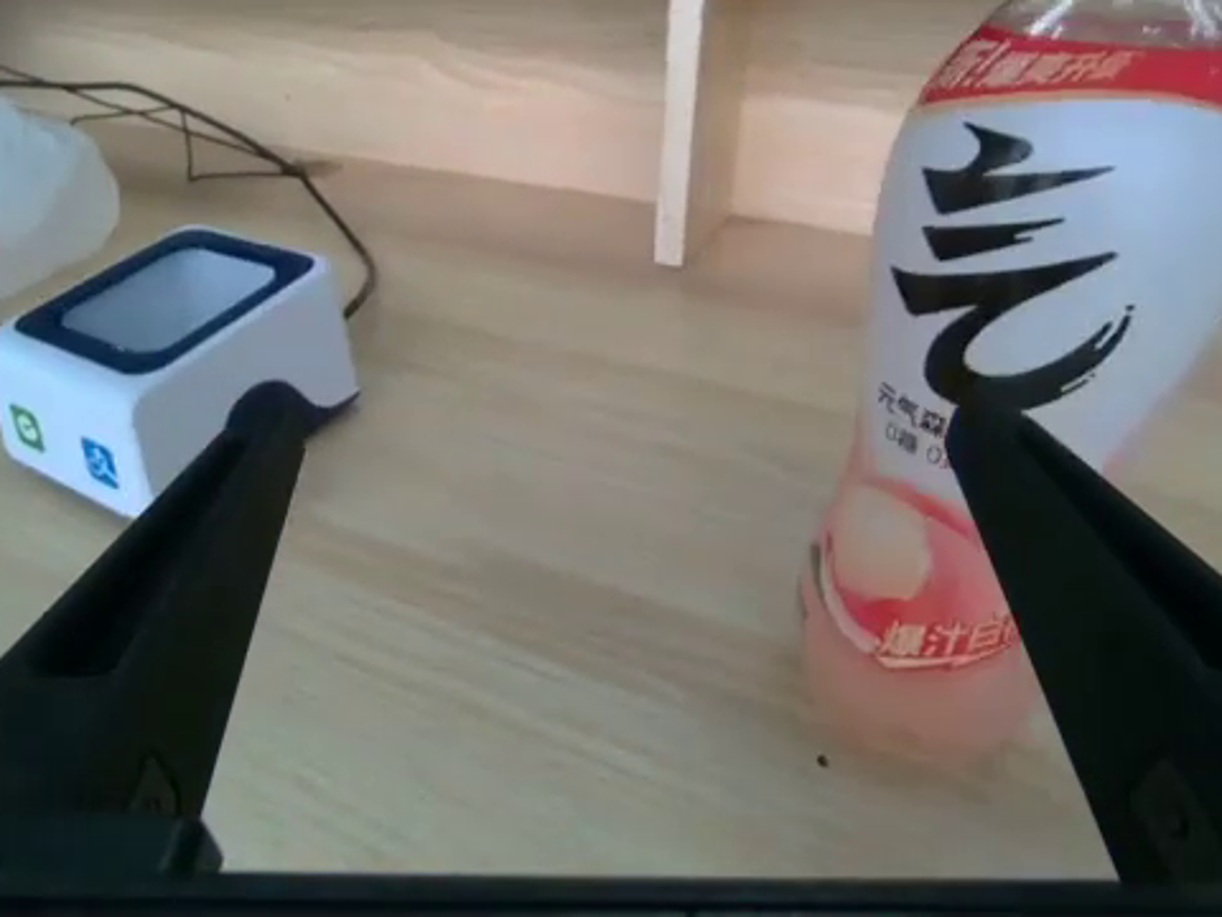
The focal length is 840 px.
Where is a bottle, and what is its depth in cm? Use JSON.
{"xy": [1090, 169], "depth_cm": 12.1}
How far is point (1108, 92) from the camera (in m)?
0.118
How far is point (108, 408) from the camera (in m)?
0.275
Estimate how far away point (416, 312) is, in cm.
45.7
